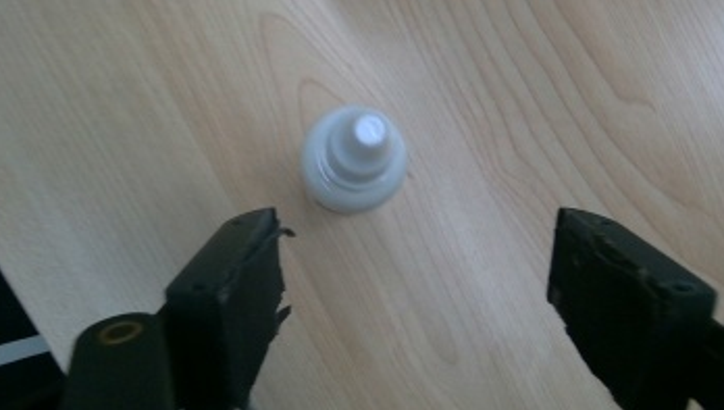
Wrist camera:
Could you check which is nearer to the camera, the point at column 560, row 134 or the point at column 144, row 381?
=> the point at column 144, row 381
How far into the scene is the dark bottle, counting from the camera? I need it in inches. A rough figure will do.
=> not in the image
how far the point at column 311, row 300 from the point at column 427, row 392
I need it in inches. A rough figure will do.
=> 2 in
Check whether the camera can see a bottle.
=> yes
